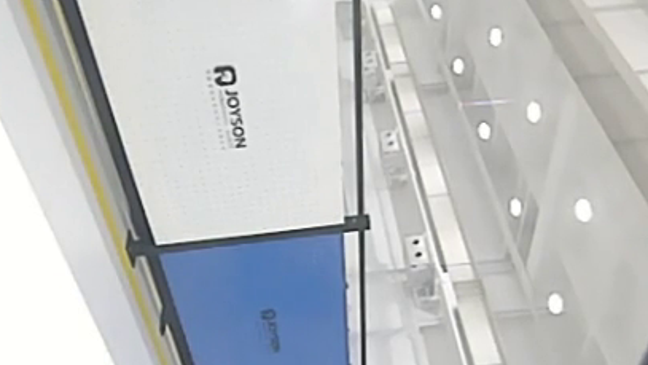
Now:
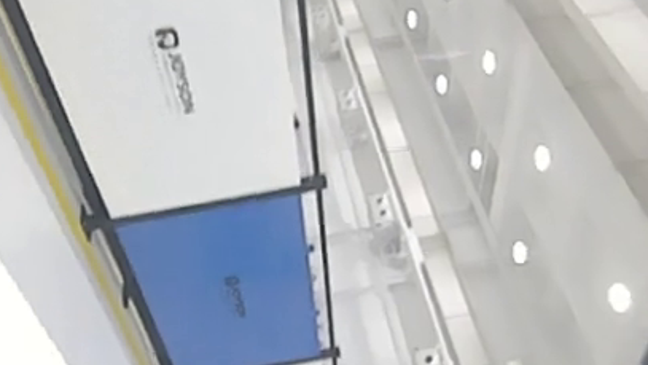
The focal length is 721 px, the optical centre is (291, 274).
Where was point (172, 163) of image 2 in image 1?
[220, 196]
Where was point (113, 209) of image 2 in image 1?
[159, 237]
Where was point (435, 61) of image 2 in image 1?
[479, 107]
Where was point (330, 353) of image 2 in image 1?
out of view
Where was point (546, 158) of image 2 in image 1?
[588, 210]
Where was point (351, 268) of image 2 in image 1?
[383, 308]
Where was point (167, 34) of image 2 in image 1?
[226, 71]
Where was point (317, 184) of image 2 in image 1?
[360, 224]
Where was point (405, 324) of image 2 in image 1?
out of view
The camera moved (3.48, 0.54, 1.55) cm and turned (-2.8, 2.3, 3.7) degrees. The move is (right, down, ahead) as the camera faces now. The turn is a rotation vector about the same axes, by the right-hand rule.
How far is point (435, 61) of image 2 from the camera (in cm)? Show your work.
Match in image 1: (479, 107)
Lens distortion: small
Corrected for the turn = (479, 107) rotated by (2.8, -2.3, -3.7) degrees = (438, 60)
Disparity in x = 438 - 435 = 3 px, too small to triangulate
Estimated depth ≈ 698.0 cm
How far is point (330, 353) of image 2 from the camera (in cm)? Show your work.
Match in image 1: out of view, so can't triangulate
Estimated depth ≈ 347.7 cm
